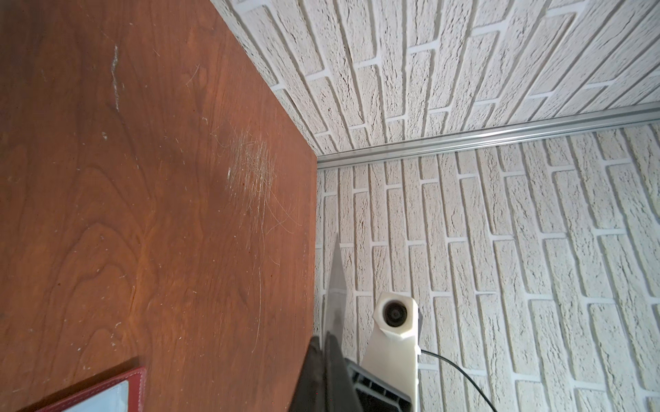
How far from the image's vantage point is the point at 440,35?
365mm

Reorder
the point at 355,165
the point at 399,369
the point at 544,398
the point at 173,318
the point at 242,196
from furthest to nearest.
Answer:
the point at 355,165, the point at 544,398, the point at 242,196, the point at 173,318, the point at 399,369

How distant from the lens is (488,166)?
0.58 m

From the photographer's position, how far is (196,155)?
27.2 cm

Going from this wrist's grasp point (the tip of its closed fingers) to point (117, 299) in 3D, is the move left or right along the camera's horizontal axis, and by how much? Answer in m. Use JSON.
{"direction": "left", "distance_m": 0.166}

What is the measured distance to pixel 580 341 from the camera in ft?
1.49

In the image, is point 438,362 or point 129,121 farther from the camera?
point 438,362

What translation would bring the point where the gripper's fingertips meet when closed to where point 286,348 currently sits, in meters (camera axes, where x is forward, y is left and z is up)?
(0.349, 0.070, -0.189)

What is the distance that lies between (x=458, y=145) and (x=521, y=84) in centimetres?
16.9

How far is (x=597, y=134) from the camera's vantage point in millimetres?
523

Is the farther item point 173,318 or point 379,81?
point 379,81

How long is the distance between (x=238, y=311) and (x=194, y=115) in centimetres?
24.2

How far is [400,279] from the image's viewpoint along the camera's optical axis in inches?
23.06

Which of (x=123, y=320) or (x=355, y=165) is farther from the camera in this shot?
(x=355, y=165)

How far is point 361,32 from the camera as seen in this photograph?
0.36 m

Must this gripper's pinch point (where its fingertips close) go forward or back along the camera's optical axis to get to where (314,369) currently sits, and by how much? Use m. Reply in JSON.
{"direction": "back", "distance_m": 0.021}

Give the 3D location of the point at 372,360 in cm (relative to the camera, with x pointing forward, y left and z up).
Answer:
(20.0, -4.2, -11.8)

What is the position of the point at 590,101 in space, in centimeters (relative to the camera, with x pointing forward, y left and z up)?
(48.7, -55.9, 22.2)

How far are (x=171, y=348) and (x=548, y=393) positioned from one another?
662 millimetres

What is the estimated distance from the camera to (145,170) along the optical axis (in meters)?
0.21

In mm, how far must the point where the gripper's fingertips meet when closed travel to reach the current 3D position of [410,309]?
128

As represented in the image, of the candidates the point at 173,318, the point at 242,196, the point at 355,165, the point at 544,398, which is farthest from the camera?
the point at 355,165

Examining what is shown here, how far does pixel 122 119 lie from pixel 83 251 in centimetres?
10.5

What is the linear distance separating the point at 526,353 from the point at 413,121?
1.725 ft

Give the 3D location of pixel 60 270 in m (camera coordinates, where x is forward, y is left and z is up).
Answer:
(0.157, 0.179, -0.035)

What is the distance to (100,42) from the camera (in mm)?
188

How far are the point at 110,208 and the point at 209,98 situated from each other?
0.17 meters
